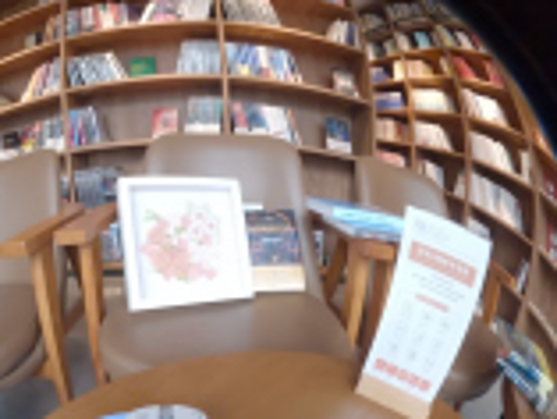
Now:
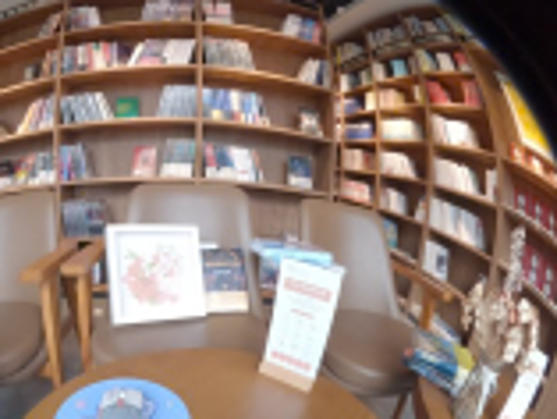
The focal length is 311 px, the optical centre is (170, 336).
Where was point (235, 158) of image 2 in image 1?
[268, 117]
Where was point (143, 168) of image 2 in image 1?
[164, 130]
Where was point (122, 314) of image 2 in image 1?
[142, 294]
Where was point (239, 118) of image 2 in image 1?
[269, 75]
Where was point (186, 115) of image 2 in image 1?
[209, 72]
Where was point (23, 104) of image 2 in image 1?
[26, 73]
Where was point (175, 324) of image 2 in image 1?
[214, 308]
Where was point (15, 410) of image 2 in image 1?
[20, 411]
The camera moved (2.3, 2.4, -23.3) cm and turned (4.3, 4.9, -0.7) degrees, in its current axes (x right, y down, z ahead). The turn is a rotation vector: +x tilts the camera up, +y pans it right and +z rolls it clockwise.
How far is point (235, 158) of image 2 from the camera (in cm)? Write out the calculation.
Same point in image 1: (268, 117)
Lens distortion: too large to triangulate
Depth by eye ≈ 162.5 cm
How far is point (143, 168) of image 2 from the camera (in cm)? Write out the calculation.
Same point in image 1: (164, 130)
Lens distortion: too large to triangulate
Depth by eye ≈ 184.3 cm
